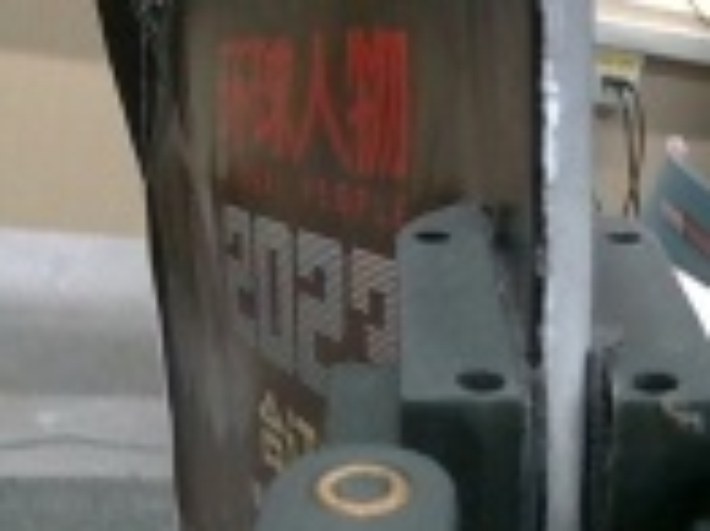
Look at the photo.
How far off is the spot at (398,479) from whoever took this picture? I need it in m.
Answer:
0.07
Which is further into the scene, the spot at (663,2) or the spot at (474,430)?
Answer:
spot at (663,2)
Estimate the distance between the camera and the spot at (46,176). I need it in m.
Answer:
1.46
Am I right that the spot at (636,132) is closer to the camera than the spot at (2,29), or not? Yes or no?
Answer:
no
